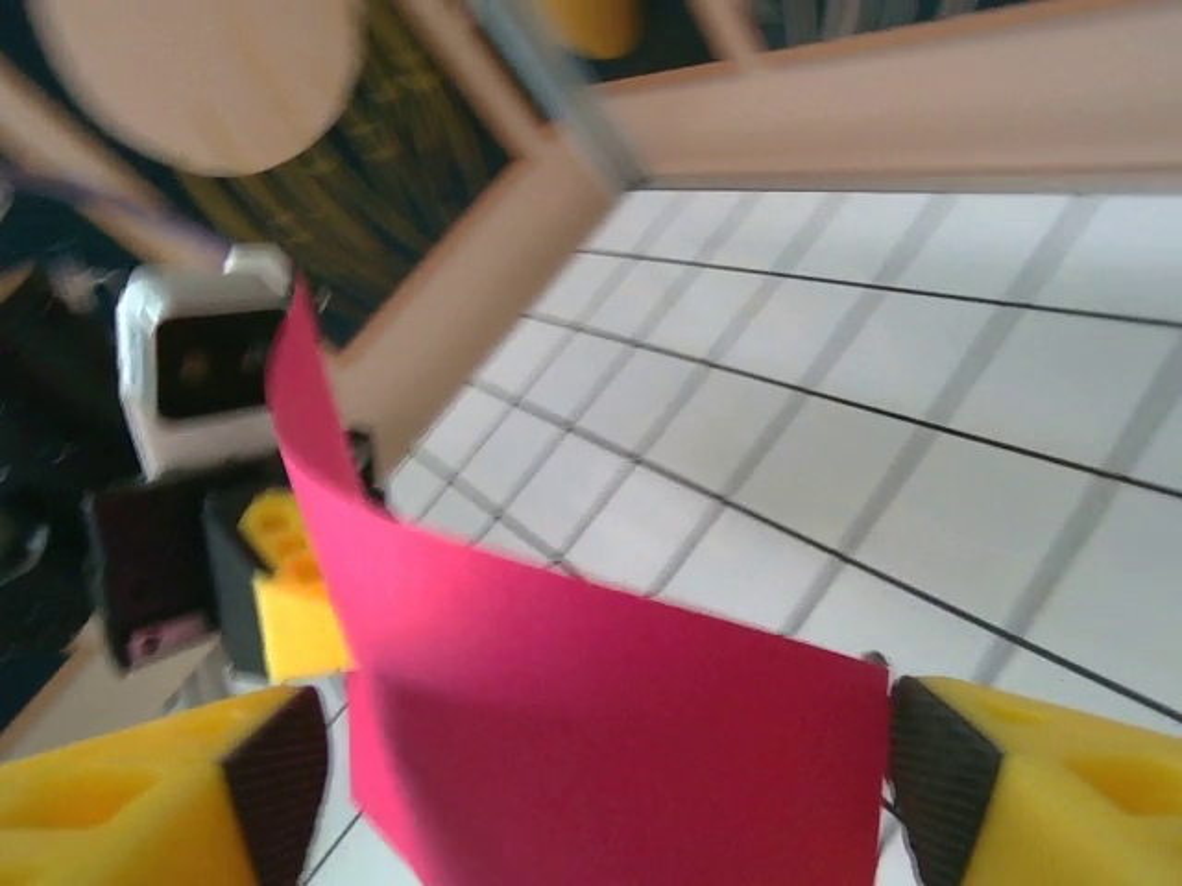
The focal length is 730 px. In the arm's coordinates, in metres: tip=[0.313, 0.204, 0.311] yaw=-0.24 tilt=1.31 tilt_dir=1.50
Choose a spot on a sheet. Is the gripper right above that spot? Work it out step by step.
Sheet: at (612, 718)
Where the gripper would land: (606, 719)
Error right in the image ≈ 0.002 m
Error up in the image ≈ -0.001 m
Image right, in the arm's axes = (cos(yaw), sin(yaw)) = (cos(-0.24), sin(-0.24)) = (0.971, -0.238)
Image up, in the arm's axes = (-sin(yaw), cos(yaw)) = (0.238, 0.971)
Move = error right × image right + error up × image up = 0.002 × (0.971, -0.238) + (-0.001) × (0.238, 0.971) = (0.002, -0.001) m
Goal = tip + move = (0.313, 0.204) + (0.002, -0.001) = (0.315, 0.203) m
Distance to move = √(0.002² + (-0.001)²) = 0.002 m
Lined up (within 0.02 m)? 0.002 < 0.02, so yes
